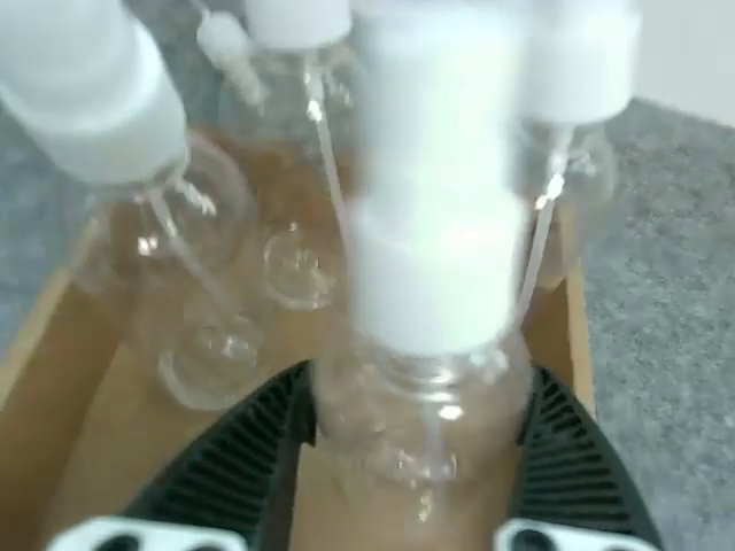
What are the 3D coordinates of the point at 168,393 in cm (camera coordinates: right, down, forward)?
(-7.1, 3.9, 17.3)

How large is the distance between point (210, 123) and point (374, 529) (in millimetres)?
187

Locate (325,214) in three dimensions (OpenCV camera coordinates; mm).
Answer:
(-21, -24, 198)

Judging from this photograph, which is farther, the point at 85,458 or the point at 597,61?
the point at 85,458

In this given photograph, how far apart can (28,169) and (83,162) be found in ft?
0.572

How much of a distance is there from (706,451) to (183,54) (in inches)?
11.43

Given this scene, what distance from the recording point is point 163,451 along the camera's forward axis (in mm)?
164

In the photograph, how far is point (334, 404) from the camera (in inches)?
3.99

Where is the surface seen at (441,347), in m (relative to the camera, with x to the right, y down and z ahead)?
(0.008, 0.010, 0.071)

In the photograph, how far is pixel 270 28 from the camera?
0.345 ft

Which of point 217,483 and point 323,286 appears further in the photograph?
point 323,286

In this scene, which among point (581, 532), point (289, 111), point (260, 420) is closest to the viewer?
point (581, 532)

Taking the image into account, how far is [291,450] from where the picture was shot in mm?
96

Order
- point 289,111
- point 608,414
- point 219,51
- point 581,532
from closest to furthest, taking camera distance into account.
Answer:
1. point 581,532
2. point 289,111
3. point 608,414
4. point 219,51

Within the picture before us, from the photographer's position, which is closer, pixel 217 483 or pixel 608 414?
pixel 217 483

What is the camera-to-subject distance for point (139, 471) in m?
0.160

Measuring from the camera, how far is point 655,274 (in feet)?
0.727

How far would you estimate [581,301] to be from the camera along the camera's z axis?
0.166 m

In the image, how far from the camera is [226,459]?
0.282 feet

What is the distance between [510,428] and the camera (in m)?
0.099

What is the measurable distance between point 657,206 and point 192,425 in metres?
0.220

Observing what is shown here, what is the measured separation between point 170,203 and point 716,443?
0.196 metres

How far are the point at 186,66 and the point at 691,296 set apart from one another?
258mm
